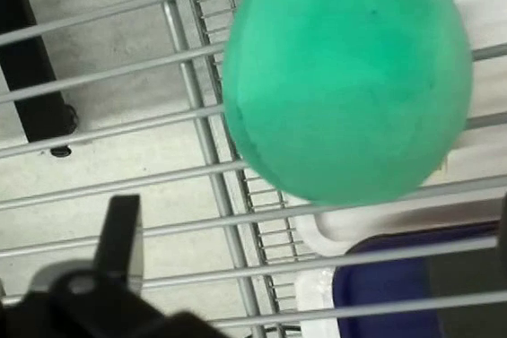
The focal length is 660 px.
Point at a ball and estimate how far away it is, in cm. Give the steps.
Position in the image: (349, 73)
Opposite edges: (222, 73), (472, 73)
Span in pixels = 472 - 222 = 250 px
Physical span: about 6.2 cm
Distance = focal length * physical span / span in pixels = 660 * 6.2 / 250 = 16.4 cm
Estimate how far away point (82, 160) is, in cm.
106.3
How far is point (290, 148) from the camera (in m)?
0.164
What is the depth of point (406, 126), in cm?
15.7
